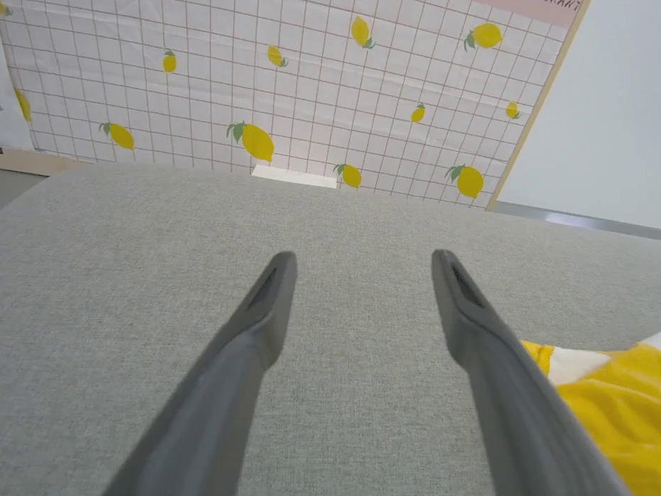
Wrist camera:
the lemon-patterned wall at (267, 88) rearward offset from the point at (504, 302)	513 millimetres
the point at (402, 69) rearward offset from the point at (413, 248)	436 millimetres
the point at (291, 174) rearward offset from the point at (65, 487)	749 millimetres
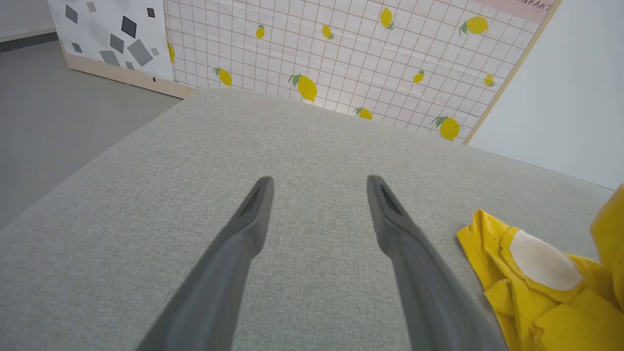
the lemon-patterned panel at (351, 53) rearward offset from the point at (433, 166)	482 millimetres
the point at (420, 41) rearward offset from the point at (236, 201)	539 millimetres
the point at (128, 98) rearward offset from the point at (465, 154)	575 millimetres
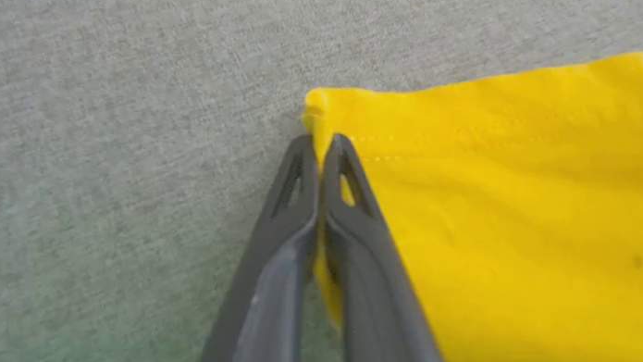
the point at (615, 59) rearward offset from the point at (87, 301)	41 millimetres
